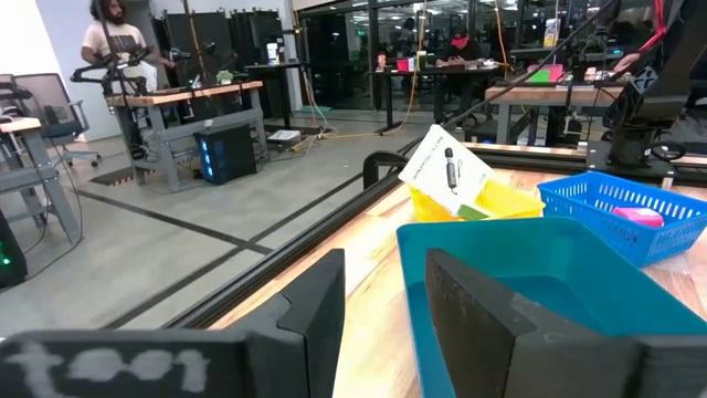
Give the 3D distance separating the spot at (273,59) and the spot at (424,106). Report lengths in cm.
~210 cm.
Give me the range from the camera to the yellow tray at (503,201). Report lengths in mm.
~490 mm.
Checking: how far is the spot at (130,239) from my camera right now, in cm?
~234 cm.
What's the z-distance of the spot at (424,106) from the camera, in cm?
~467 cm.
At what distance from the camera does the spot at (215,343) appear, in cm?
~4 cm.
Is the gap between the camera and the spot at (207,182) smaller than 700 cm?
Yes.
